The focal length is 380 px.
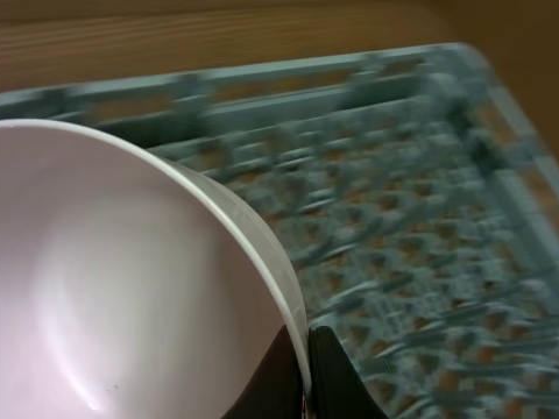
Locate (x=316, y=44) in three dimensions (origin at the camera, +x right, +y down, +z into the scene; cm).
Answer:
(5.2, -22.9, 52.0)

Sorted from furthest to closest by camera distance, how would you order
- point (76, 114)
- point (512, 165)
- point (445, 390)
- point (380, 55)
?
point (512, 165) > point (380, 55) > point (445, 390) > point (76, 114)

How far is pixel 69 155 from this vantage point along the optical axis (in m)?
0.109

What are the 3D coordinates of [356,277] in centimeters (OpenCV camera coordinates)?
(7.5, 6.6, 36.1)

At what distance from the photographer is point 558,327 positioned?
1.239ft

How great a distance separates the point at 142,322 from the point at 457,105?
0.455 meters

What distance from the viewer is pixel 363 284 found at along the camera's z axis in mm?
360

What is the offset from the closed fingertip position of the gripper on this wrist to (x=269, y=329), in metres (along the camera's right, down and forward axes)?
(-0.009, 0.005, 0.028)

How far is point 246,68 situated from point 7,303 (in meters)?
0.258

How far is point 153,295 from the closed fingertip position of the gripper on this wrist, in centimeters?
6.5

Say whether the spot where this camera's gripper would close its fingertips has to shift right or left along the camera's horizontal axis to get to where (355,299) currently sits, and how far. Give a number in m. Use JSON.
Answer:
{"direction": "right", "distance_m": 0.066}

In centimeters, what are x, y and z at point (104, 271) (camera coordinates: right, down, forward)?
(-6.0, 2.1, 13.4)

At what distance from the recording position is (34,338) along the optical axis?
0.432 feet

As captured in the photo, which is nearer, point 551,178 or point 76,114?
point 76,114

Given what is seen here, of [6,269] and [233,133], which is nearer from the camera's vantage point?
[6,269]

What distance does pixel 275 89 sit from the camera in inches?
14.06

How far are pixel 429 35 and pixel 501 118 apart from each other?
0.849ft

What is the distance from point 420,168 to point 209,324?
0.374m

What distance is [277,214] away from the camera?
1.221 feet

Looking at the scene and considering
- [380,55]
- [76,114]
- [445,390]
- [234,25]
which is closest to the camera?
[76,114]

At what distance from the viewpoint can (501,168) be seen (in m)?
0.428

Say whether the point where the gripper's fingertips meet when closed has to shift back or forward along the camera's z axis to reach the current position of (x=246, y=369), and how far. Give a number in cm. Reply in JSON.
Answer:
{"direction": "forward", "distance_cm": 3.4}

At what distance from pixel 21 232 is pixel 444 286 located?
362 millimetres

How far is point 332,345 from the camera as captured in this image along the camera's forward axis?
7.9 centimetres

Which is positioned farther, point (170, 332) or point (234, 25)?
point (234, 25)

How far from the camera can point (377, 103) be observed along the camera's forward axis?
45.1cm

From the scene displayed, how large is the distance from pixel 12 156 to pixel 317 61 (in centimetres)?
29.8
